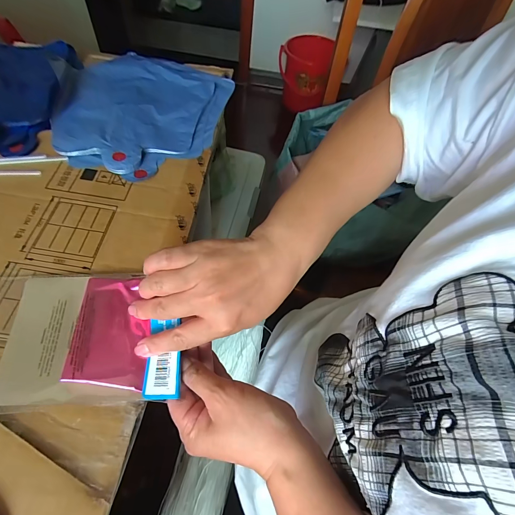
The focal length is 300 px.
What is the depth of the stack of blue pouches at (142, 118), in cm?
41.6
